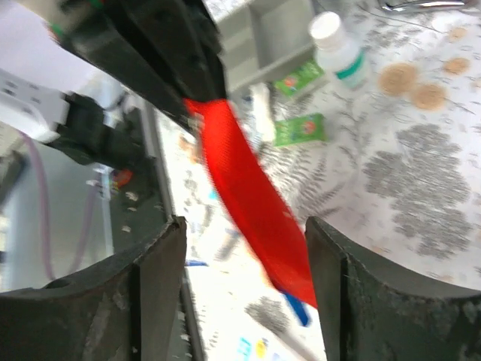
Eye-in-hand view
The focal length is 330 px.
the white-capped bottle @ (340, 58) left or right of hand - right
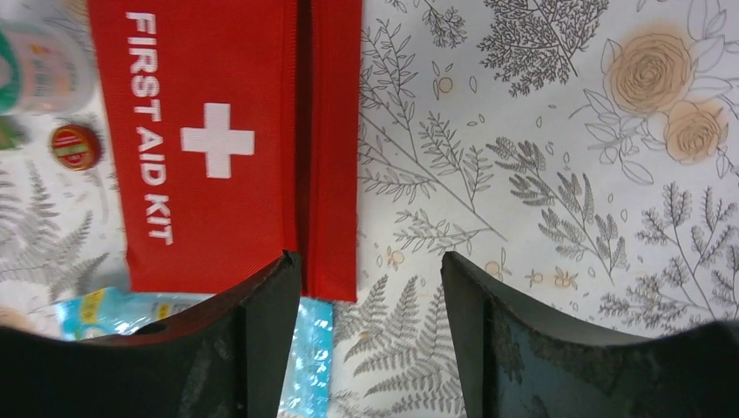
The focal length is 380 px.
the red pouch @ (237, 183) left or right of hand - left
